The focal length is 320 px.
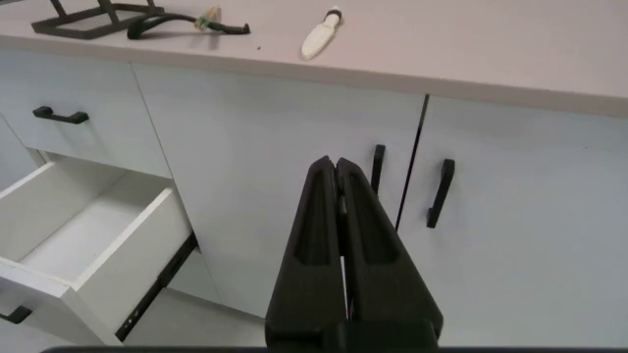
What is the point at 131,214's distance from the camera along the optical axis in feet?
2.444

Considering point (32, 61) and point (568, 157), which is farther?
point (32, 61)

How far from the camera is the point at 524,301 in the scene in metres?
0.505

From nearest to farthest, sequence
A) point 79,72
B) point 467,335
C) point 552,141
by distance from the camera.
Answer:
point 552,141 < point 79,72 < point 467,335

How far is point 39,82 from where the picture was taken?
52.2 centimetres

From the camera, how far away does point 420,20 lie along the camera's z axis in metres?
0.500

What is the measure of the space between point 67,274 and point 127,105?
393mm

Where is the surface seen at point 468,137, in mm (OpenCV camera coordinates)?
(174, -46, 355)

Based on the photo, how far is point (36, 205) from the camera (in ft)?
2.189

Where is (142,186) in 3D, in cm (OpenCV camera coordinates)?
(-42.6, 1.9, 80.6)

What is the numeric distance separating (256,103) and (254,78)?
0.111 ft

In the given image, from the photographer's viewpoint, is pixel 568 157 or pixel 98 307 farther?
pixel 98 307

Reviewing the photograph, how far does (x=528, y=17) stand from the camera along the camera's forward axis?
0.512m

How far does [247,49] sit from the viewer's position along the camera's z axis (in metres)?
0.391

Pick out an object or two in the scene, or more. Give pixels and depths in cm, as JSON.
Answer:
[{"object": "cabinet doors", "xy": [412, 186], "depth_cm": 42.1}, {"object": "spoon", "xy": [139, 26], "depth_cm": 42.1}]

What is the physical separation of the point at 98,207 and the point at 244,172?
0.492 m

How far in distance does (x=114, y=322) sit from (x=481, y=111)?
24.48 inches

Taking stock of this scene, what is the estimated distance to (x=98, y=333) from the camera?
0.497 meters
